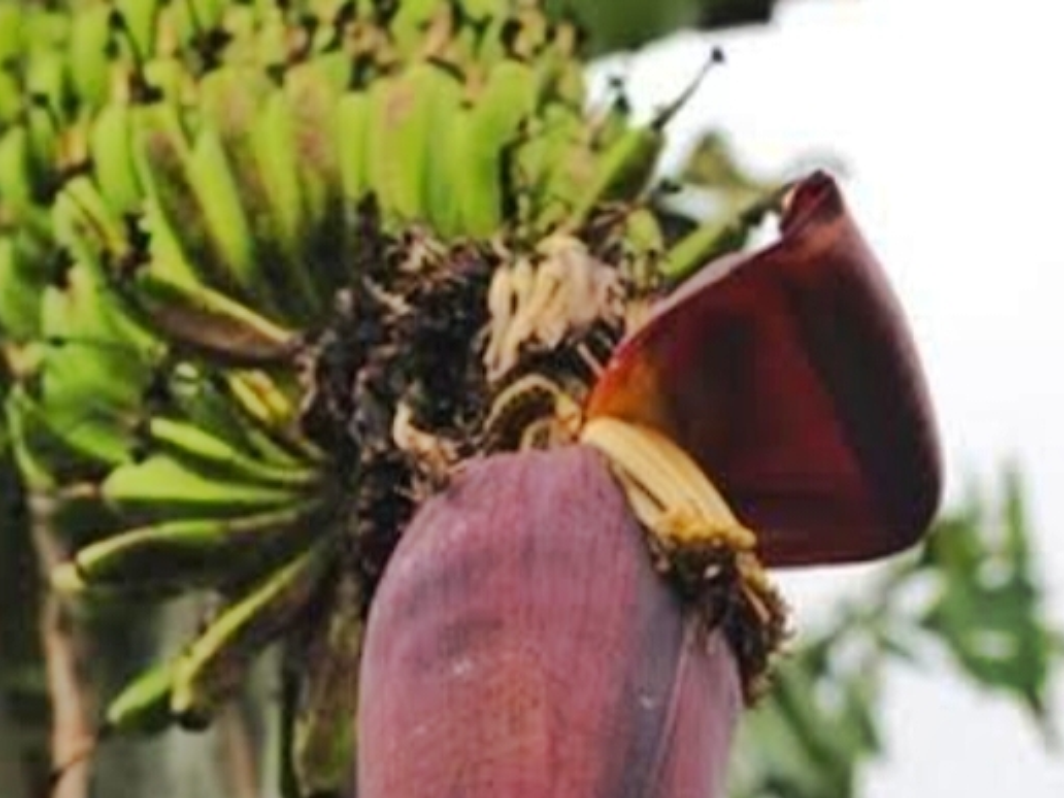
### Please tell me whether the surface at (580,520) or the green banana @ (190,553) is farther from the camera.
the green banana @ (190,553)

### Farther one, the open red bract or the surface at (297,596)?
the surface at (297,596)

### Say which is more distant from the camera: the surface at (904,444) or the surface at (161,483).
the surface at (161,483)

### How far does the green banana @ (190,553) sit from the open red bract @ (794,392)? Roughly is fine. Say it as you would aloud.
twenty-seven centimetres

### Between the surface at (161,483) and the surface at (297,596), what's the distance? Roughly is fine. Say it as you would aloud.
seven centimetres

